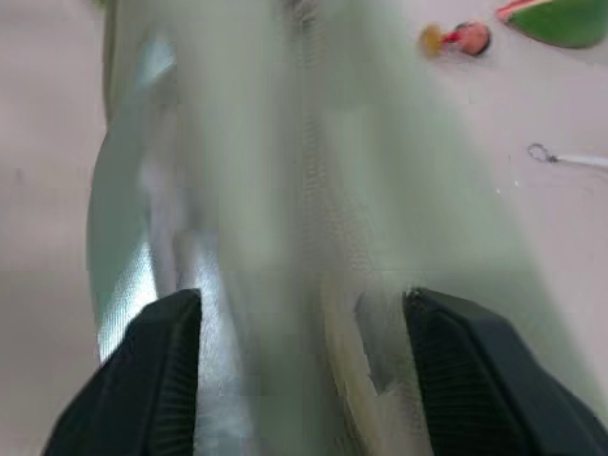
[request] Work out how far the spot at pixel (285, 259) is from the camera's viewpoint. Tell me briefly.
[reply] Roughly 0.100 m from the viewpoint.
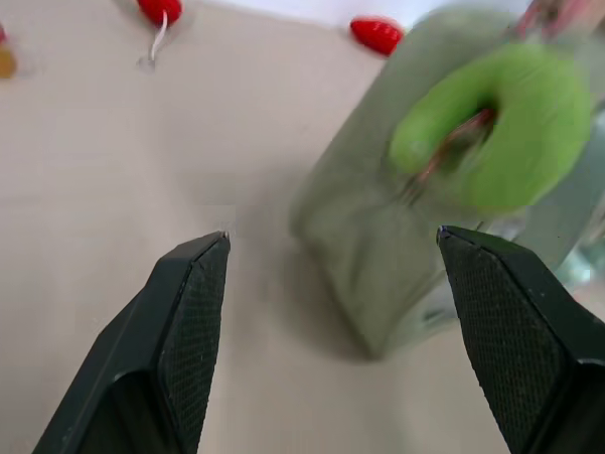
[request] Work out how far the spot at pixel (491, 381) is from the camera's viewpoint. Tell me briefly.
[reply] Roughly 0.076 m from the viewpoint.
